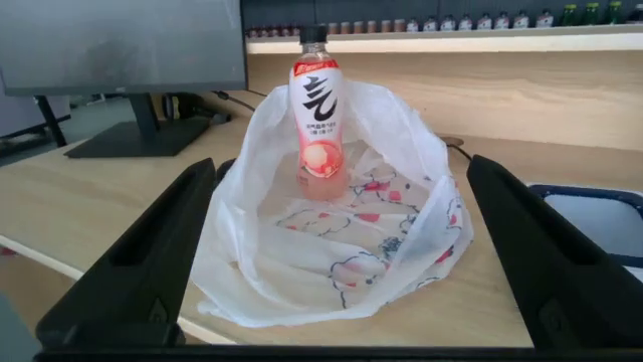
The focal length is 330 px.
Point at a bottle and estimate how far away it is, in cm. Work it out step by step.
Position in the image: (315, 88)
Edge pixels: (313, 26), (322, 200)
Size in pixels = sqrt((322 - 313)^2 + (200 - 26)^2) = 174 px
Physical size ≈ 22.0 cm
Distance from the camera = focal length * physical size / size in pixels = 330 * 22.0 / 174 = 41.7 cm
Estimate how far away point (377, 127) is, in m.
0.46
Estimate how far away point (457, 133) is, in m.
0.63
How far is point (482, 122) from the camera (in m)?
0.60
